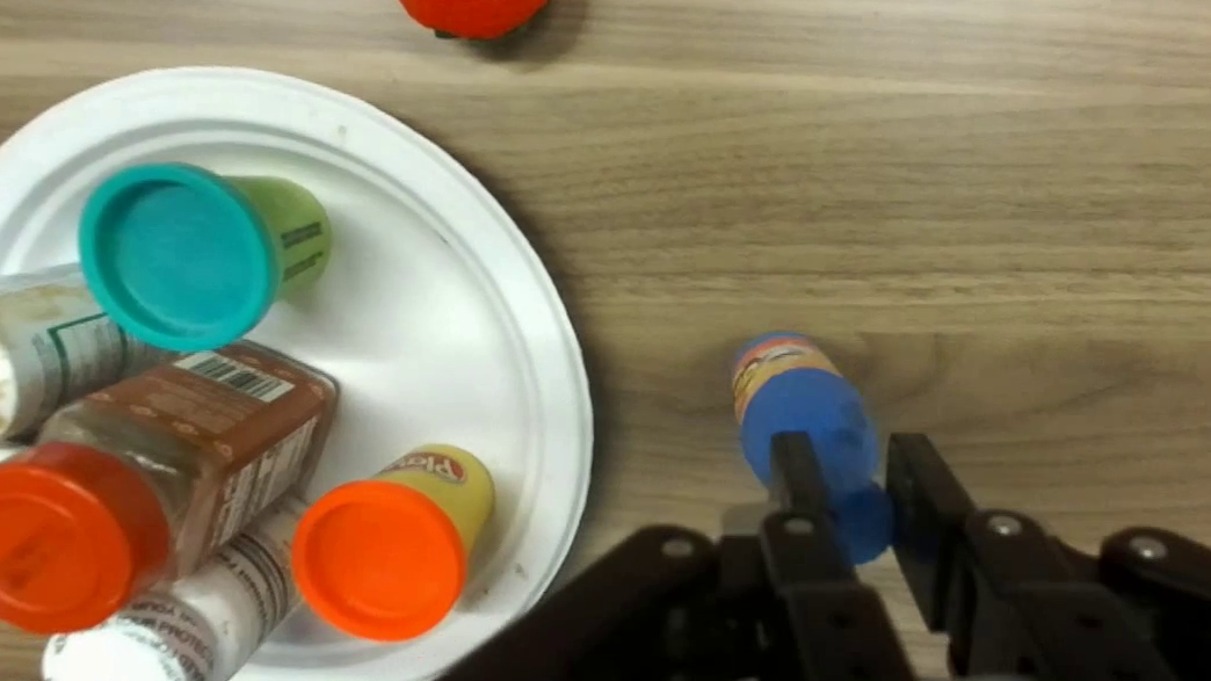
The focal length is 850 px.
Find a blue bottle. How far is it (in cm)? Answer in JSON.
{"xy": [796, 396], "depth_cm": 19.5}
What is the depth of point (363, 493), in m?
0.248
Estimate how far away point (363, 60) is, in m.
0.266
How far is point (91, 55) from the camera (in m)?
0.268
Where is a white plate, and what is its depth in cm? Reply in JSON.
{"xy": [430, 320], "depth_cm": 28.7}
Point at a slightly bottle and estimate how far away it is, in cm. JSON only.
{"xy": [172, 454], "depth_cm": 21.8}
